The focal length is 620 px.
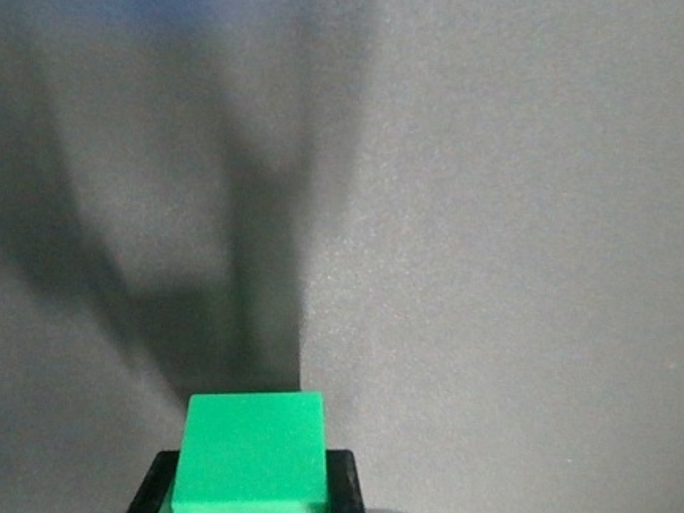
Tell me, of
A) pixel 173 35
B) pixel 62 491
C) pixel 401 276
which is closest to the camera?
pixel 173 35

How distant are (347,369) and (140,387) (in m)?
0.063

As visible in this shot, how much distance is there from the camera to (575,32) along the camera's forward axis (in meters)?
0.146

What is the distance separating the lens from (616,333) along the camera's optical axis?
0.198 meters

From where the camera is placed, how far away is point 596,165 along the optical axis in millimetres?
165

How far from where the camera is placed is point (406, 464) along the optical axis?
214 millimetres

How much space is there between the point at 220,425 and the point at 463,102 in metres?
0.098

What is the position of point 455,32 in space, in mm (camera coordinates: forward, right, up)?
(142, 25, 50)

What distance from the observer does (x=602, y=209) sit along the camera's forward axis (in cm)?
17.3

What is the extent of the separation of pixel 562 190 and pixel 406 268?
0.046 metres

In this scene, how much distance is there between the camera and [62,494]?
19.4 cm

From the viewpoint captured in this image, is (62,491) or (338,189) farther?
(62,491)

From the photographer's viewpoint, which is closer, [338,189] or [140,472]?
[338,189]

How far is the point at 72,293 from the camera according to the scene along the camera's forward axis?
15.8 cm

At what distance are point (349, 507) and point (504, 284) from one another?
0.270 feet

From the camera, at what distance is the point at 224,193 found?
151mm

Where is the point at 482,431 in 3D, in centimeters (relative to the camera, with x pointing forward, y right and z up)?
(21.2, 4.8, -6.0)

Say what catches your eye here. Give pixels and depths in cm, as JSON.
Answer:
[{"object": "green cube", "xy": [249, 491], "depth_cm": 13.2}]
